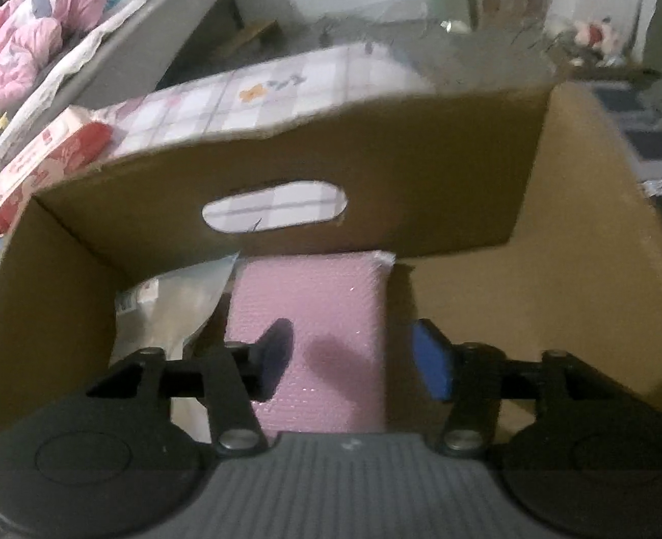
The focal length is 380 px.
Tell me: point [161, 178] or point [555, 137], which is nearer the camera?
Point [555, 137]

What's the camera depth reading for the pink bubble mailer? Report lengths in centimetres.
18 cm

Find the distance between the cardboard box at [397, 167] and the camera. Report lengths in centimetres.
15 cm

